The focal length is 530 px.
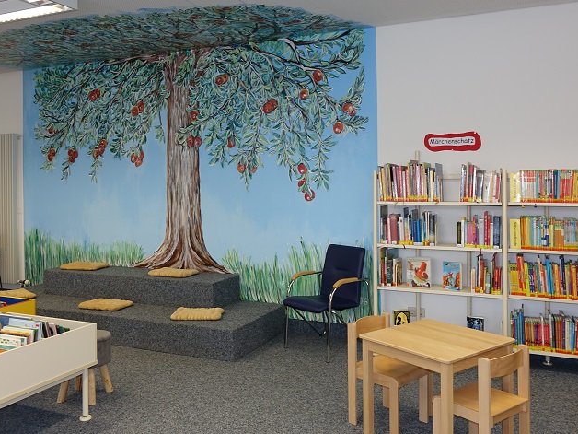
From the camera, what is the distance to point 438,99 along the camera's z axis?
16.9ft

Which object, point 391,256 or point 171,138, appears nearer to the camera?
point 391,256

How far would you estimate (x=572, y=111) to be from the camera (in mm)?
4666

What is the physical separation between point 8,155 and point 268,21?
4.47 meters

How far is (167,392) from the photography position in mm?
4073

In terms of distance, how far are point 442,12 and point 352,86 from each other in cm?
109

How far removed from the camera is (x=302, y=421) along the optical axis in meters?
3.54

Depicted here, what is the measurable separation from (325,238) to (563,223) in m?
2.28

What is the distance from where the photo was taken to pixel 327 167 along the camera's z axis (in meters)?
5.62

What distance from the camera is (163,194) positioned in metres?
6.46

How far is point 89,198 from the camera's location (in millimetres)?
6951

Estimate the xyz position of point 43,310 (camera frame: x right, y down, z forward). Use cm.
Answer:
(-266, 101, 577)

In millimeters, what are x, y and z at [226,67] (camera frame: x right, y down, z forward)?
(-706, -1694, 6042)

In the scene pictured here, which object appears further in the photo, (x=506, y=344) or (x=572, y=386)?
(x=572, y=386)

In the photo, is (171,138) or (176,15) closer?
(176,15)

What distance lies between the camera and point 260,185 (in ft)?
19.5

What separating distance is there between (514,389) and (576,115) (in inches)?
94.8

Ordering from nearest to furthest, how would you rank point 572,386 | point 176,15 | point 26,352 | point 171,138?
point 26,352
point 572,386
point 176,15
point 171,138

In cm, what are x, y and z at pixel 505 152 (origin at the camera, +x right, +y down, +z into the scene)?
(200, -59, 491)

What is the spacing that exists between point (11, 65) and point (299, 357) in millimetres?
5447

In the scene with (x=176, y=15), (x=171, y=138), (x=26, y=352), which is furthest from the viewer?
(x=171, y=138)

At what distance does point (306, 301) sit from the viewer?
16.5 feet

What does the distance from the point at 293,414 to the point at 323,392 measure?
0.45 metres
